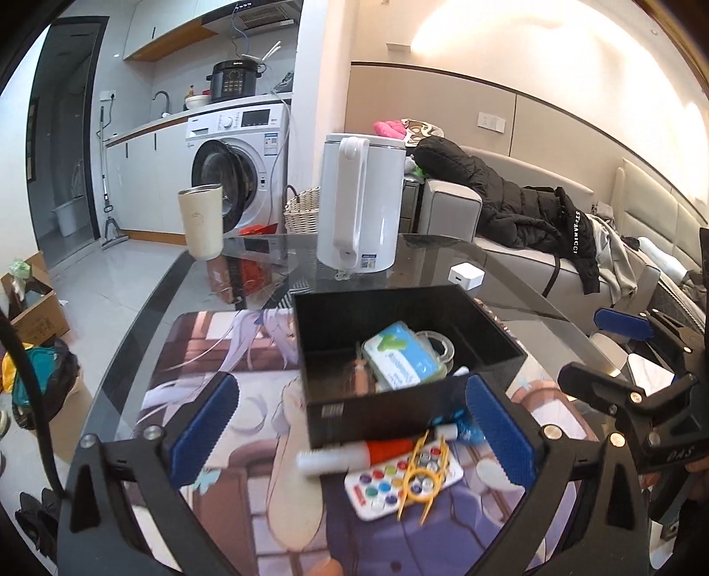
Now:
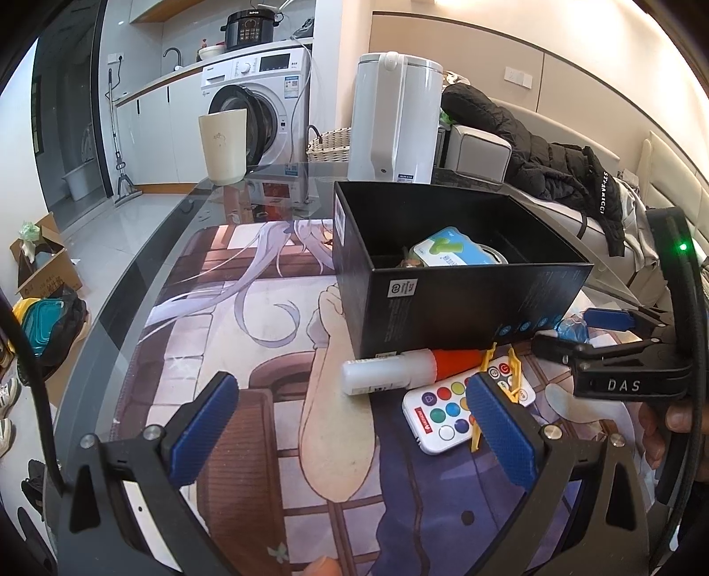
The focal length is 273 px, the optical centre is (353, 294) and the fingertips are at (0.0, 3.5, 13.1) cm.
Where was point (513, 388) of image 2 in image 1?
[439, 469]
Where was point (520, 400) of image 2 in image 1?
[447, 479]
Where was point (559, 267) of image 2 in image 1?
[485, 369]
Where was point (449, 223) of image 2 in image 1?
[397, 318]
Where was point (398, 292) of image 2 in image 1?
[329, 413]
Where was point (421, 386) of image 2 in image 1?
[359, 469]
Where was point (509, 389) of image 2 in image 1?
[436, 470]
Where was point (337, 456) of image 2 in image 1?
[295, 518]
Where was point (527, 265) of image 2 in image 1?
[449, 376]
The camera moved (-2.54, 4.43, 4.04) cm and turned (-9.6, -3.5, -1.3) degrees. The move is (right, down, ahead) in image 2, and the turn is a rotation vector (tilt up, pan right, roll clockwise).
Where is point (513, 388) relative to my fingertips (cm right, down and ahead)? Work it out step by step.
Match in image 1: (439, 469)
Lens distortion: too large to triangulate
Depth ≈ 13.7 cm
Right of the camera ≈ 9.6 cm
Down from the camera ≈ 5.7 cm
From the fingertips = (right, down, depth) − fingertips = (9.6, 5.7, 13.7) − (0.0, 3.5, 13.1) = (9.6, 2.2, 0.6) cm
Would the fingertips close on that exact spot? no
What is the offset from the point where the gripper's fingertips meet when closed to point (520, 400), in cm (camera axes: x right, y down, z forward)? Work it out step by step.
Match in image 1: (447, 479)
Lens distortion: too large to triangulate
Depth ≈ 13.5 cm
Right of the camera ≈ 10.3 cm
Down from the camera ≈ 6.5 cm
From the fingertips = (right, down, depth) − fingertips = (10.3, 6.5, 13.5) − (0.0, 3.5, 13.1) = (10.3, 3.0, 0.4) cm
Would the fingertips close on that exact spot? no
